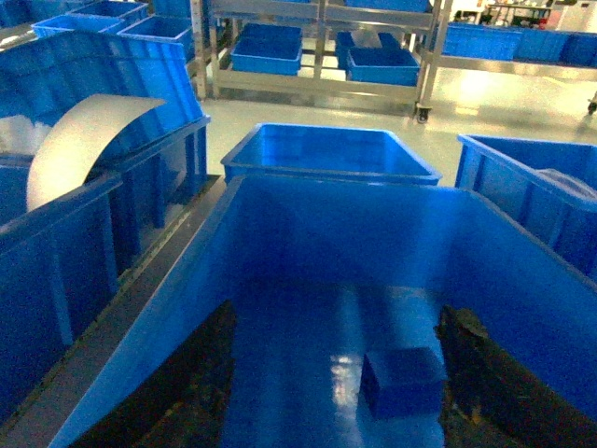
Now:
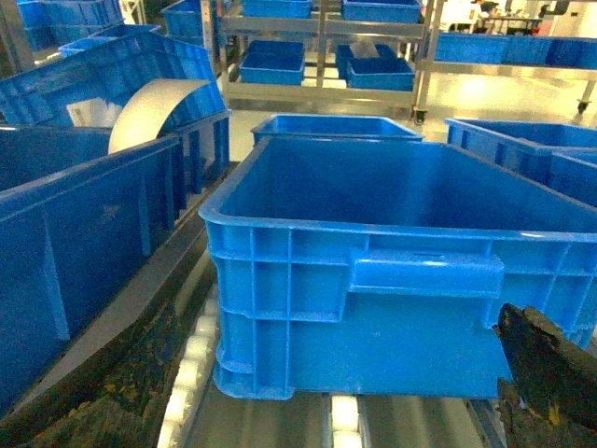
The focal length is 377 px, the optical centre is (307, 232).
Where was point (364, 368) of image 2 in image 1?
out of view
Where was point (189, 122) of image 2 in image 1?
[146, 146]
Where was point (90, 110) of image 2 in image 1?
[10, 131]
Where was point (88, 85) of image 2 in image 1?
[4, 98]
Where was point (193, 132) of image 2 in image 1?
[149, 158]
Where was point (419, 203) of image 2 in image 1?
[431, 262]
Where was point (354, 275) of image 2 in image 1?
out of view
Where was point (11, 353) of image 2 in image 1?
out of view
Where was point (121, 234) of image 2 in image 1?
[15, 339]
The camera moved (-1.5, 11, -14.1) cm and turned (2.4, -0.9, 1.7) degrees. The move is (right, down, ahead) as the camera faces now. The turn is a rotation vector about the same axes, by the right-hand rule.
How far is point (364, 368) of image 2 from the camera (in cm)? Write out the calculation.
Same point in image 1: out of view, so can't triangulate
Estimated depth ~ 30.4 cm
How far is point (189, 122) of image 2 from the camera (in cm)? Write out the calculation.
Same point in image 1: (146, 146)
Lens distortion: small
With the camera's turn undone = (146, 146) rotated by (-2.4, 0.9, -1.7) degrees = (152, 168)
Shift in y = 168 - 122 = 46 px
Pixels from centre = 168 - 232 = -64 px
Depth = (focal length * move down - pixels from centre * move ahead) / shift = (377 * 11 - (-64) * (-14.1)) / 46 = (4147 - 902.4) / 46 = 3244.6 / 46 = 70.5 cm
